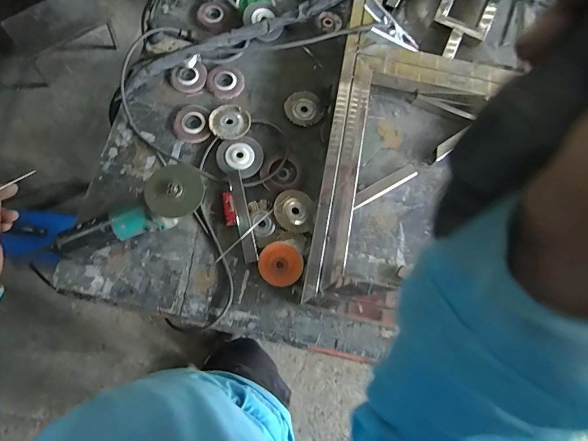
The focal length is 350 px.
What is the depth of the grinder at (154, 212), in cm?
65.9
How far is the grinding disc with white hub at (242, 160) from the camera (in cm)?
73.7
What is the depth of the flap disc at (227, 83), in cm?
80.9
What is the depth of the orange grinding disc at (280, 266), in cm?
66.5
